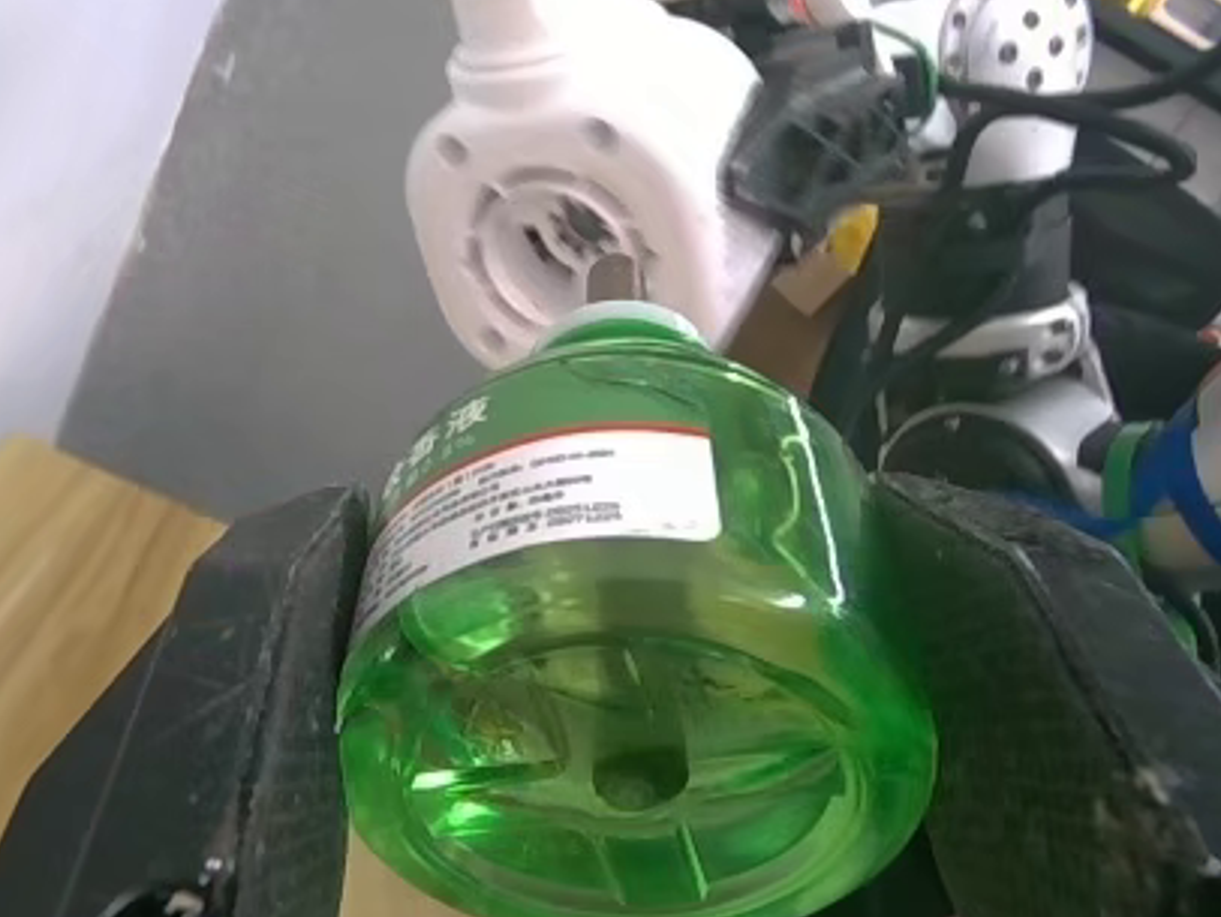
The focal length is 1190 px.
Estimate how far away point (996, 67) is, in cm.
34.3
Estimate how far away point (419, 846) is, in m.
0.093
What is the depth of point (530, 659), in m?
0.080
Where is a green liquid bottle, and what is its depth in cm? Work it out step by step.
Location: (633, 723)
Opposite edges: (341, 713), (859, 565)
Span in the image = sqrt((859 - 341)^2 + (713 - 565)^2) = 539 px
Actual span ≈ 3.8 cm
Distance = focal length * actual span / span in the image = 1190 * 3.8 / 539 = 8.4 cm
